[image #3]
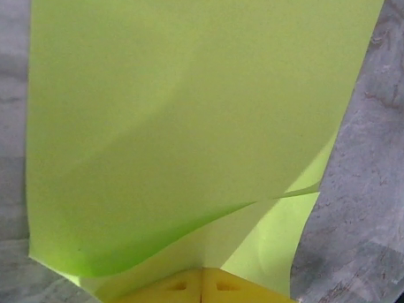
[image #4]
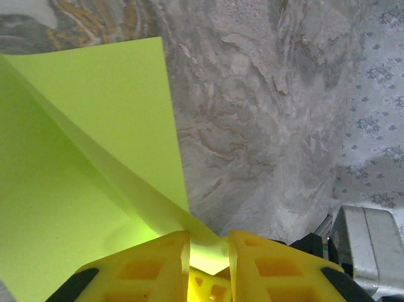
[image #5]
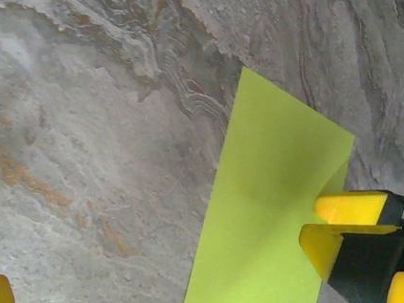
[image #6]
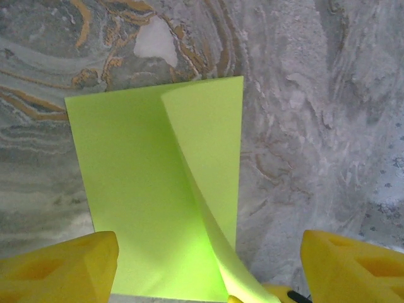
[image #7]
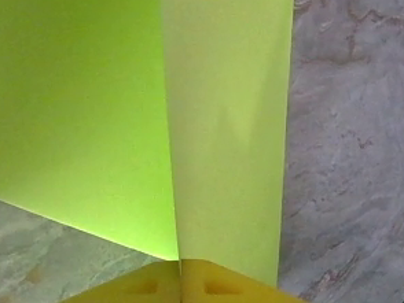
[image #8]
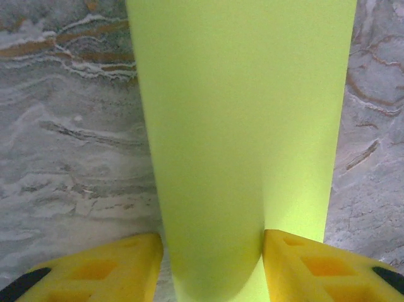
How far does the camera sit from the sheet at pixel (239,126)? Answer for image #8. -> 78 mm
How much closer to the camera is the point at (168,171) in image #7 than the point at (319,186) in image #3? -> 51 mm
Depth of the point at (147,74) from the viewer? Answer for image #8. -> 67 mm
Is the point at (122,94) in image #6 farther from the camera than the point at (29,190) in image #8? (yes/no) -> Yes
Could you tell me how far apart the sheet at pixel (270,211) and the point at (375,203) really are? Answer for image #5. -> 102 mm
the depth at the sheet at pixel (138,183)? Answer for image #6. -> 114 mm
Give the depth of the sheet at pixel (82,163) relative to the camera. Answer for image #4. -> 103 mm
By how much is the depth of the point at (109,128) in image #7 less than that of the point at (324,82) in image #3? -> 25 mm
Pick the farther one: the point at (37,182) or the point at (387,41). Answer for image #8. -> The point at (387,41)
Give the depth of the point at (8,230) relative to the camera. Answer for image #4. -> 88 mm
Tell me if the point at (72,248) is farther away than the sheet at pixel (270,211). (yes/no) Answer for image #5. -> No
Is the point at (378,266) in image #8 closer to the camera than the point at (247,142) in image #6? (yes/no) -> Yes
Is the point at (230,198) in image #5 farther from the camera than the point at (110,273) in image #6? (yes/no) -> Yes
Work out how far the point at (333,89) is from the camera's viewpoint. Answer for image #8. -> 96 mm
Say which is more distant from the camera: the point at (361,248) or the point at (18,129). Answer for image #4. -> The point at (361,248)
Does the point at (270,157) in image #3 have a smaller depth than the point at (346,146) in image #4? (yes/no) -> Yes
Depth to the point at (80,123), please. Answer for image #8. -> 68 mm
